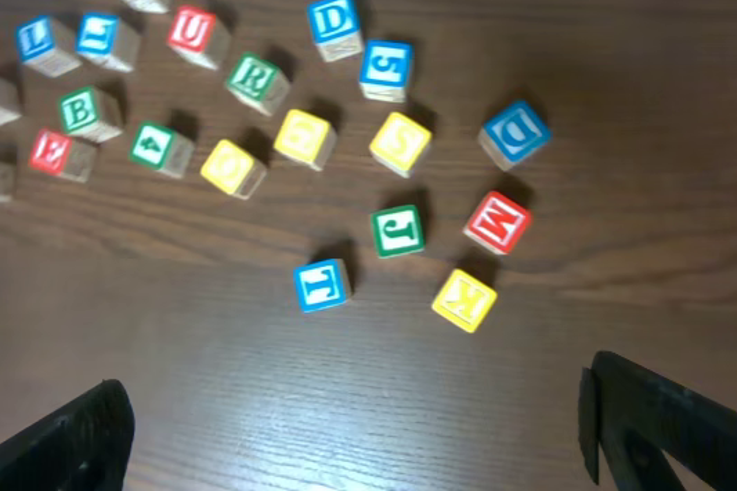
Is the yellow block located at [466, 298] more than 0.5 inches wide? (yes/no)
Answer: yes
quick one: does the blue-lettered cube located at [318, 277] move right or left to get to the yellow block located at [466, 298]?
Answer: right
Considering the gripper fingers open to 2 inches, is the blue-lettered cube located at [318, 277] narrow enough to fit between them? (yes/no)
Answer: yes
